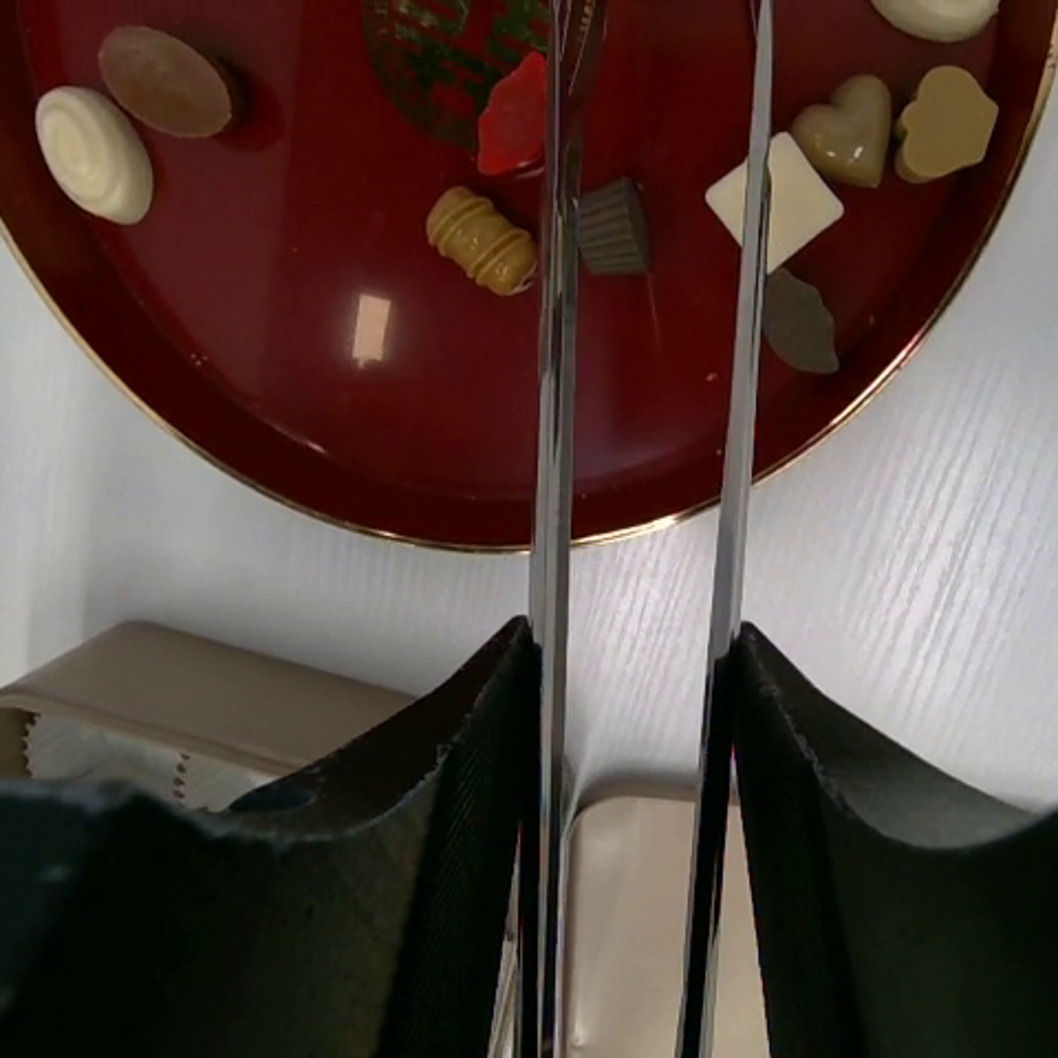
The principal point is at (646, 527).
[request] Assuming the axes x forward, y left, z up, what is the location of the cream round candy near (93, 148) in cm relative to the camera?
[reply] [24.7, 16.0, 11.0]
